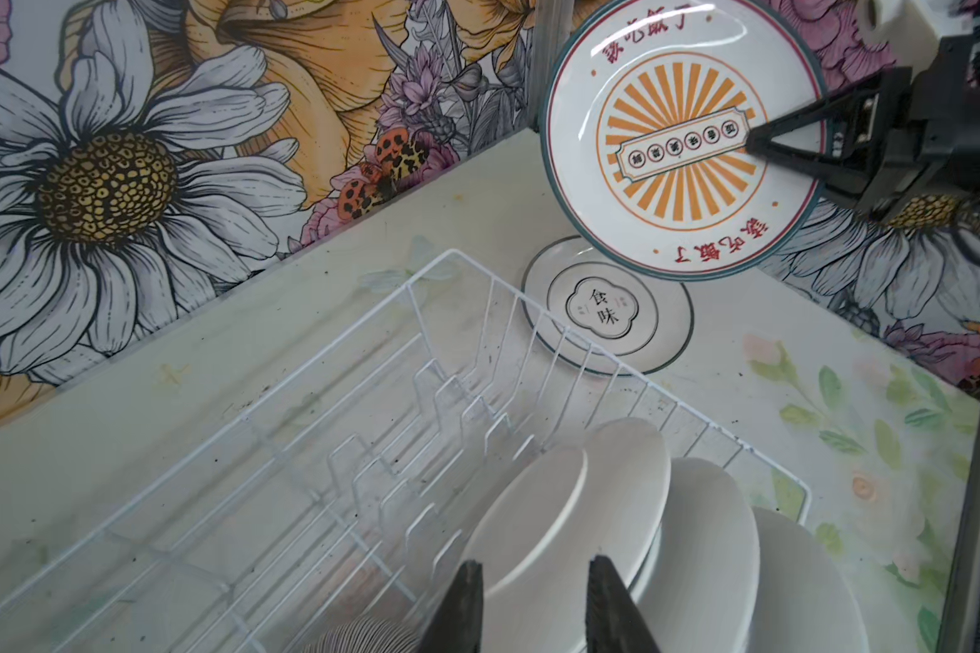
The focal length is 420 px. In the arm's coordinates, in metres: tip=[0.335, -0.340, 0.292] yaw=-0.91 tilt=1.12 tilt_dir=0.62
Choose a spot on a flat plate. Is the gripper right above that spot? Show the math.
Flat plate: at (607, 309)
Where the gripper would land: (509, 640)
Offset right in the image ~ 0.111 m
Offset up in the image ~ 0.316 m
Image right, in the arm's axes = (cos(yaw), sin(yaw)) = (cos(-0.91), sin(-0.91)) = (0.614, -0.790)
Image up, in the arm's axes = (-sin(yaw), cos(yaw)) = (0.790, 0.614)
Move = offset right * image right + offset up * image up = 0.111 * (0.614, -0.790) + 0.316 * (0.790, 0.614) = (0.318, 0.106) m
New position = tip + move = (0.335, -0.340) + (0.318, 0.106) = (0.653, -0.234) m
Length of the move = sqrt(0.318**2 + 0.106**2) = 0.335 m
Lined up (within 0.02 m)? 0.335 >= 0.02, so no
